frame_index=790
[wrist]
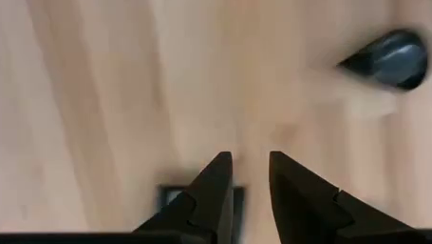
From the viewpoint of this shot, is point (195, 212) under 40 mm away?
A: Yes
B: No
B: No
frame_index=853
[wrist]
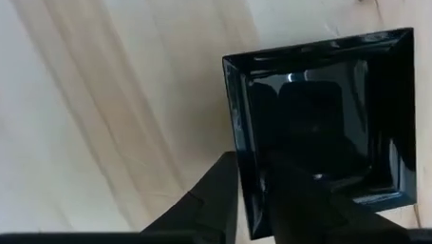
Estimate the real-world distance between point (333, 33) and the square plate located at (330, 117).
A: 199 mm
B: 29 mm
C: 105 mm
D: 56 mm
B: 29 mm
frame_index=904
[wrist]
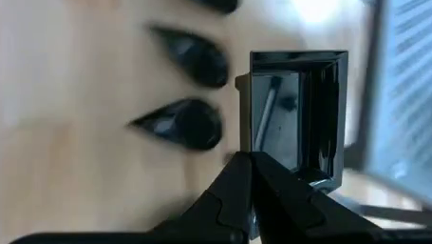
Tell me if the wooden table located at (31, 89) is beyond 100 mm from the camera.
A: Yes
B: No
A: Yes
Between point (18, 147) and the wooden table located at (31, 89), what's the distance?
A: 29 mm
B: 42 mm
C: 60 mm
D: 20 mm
B: 42 mm
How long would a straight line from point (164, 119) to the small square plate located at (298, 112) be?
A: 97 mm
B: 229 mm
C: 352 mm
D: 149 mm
D: 149 mm
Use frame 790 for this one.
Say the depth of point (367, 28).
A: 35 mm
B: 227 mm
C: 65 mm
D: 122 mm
B: 227 mm
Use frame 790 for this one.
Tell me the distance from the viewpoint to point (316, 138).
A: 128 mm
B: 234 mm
B: 234 mm
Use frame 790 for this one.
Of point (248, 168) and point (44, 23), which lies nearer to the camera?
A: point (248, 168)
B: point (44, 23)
B: point (44, 23)
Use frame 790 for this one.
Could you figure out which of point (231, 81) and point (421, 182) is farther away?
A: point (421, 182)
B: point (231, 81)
A: point (421, 182)
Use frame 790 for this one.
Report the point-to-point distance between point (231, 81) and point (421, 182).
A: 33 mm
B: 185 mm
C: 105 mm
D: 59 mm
B: 185 mm
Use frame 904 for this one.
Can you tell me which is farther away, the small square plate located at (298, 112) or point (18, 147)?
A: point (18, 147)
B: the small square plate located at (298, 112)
A: point (18, 147)
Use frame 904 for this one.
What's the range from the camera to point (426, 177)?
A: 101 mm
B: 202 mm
B: 202 mm
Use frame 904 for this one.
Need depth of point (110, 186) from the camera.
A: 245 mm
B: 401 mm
A: 245 mm
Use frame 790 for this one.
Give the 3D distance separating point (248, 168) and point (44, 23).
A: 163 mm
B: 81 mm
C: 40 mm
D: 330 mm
A: 163 mm
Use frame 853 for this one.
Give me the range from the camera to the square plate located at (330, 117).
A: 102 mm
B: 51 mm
A: 102 mm
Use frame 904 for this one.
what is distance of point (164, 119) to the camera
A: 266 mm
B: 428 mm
A: 266 mm
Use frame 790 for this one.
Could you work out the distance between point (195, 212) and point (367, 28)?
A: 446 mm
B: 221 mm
B: 221 mm
